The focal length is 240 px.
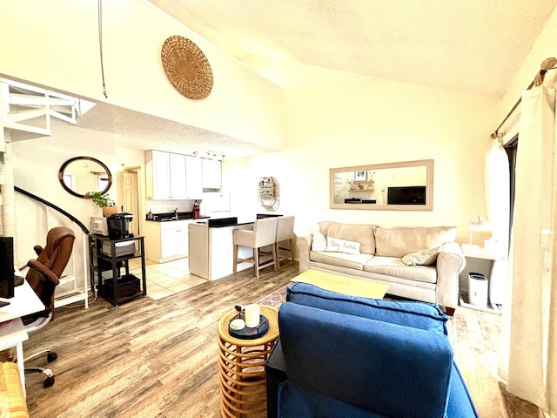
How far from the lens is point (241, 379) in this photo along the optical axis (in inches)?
60.7

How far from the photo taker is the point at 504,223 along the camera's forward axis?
8.68 ft

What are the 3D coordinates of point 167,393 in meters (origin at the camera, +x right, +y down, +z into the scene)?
(-0.77, 1.28, 1.65)

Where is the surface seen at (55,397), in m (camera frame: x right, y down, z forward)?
(-1.51, 1.28, 1.61)

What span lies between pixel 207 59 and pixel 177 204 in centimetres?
349

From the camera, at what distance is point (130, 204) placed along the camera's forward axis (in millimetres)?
5355

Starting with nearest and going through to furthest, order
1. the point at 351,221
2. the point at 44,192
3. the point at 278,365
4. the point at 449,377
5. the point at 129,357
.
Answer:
the point at 449,377 → the point at 278,365 → the point at 129,357 → the point at 44,192 → the point at 351,221

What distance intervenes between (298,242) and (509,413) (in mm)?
2623

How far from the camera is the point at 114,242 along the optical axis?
2.88 metres

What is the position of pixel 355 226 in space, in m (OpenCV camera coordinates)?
(1.24, 0.29, 3.84)

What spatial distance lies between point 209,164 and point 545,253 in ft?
18.7

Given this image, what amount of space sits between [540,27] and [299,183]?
353 cm

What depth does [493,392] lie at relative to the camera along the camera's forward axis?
165 centimetres

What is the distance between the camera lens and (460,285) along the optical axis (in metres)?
3.27

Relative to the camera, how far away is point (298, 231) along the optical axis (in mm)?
4844

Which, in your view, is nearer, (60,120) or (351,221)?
(60,120)

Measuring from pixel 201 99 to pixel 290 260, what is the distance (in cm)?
332

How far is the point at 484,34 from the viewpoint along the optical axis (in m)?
1.68

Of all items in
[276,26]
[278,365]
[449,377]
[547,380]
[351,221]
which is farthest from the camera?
[351,221]

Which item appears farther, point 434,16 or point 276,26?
point 276,26

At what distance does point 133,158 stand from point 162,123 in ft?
8.14

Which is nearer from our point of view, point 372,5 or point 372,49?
point 372,5

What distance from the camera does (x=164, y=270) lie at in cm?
430
